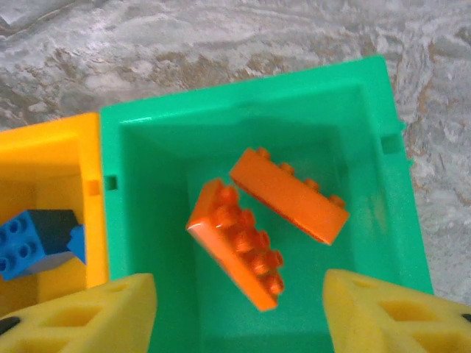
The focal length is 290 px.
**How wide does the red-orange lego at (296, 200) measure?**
The red-orange lego at (296, 200): about 20 mm.

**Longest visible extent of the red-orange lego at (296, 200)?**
Estimated 64 mm.

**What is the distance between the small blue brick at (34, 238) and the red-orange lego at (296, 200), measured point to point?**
The distance is about 155 mm.

